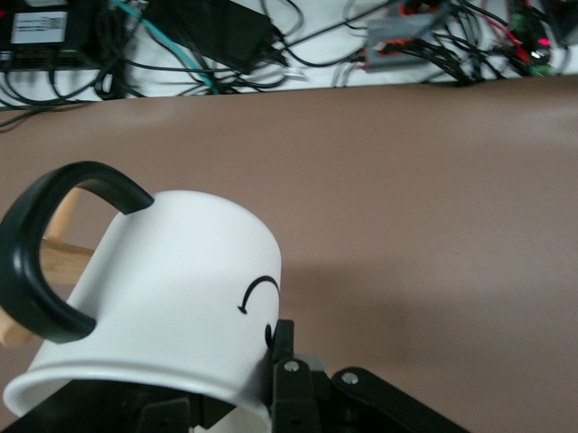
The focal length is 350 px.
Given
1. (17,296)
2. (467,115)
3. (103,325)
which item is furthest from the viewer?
(467,115)

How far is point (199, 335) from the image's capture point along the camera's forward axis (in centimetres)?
11.4

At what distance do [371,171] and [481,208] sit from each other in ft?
0.505

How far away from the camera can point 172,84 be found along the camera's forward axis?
20.49 inches

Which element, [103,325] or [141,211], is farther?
[141,211]

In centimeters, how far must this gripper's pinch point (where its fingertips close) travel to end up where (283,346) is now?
3.2

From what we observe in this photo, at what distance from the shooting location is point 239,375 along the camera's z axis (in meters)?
0.115

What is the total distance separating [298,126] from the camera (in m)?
0.498

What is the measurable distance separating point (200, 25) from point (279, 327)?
0.502 meters

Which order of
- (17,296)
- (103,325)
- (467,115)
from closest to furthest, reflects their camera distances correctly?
(17,296)
(103,325)
(467,115)

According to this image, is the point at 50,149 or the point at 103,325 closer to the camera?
the point at 103,325

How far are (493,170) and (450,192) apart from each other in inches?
2.73

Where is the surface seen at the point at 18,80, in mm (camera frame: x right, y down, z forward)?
(-412, -211, 524)

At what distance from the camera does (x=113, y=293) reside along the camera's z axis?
11.9 centimetres

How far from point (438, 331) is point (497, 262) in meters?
0.119

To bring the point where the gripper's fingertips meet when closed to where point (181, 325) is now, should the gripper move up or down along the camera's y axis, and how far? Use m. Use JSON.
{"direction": "up", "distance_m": 0.028}

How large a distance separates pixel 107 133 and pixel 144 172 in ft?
0.277

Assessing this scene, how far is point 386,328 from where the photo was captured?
435 mm

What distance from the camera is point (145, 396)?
10.2 cm

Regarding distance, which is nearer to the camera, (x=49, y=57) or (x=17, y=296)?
(x=17, y=296)

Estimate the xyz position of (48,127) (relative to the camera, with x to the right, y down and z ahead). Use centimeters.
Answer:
(-35.6, -13.6, 50.7)

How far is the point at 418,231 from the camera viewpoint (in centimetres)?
46.1

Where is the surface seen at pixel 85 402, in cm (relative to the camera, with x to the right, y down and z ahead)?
(-5.8, 5.1, 9.7)

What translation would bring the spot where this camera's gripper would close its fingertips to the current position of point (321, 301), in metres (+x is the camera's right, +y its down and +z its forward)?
(0.047, 0.041, 0.280)

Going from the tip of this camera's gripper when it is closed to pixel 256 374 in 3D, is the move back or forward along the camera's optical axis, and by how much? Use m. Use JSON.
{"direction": "back", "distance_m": 0.046}

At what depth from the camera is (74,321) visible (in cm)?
10.3

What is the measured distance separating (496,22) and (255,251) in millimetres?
565
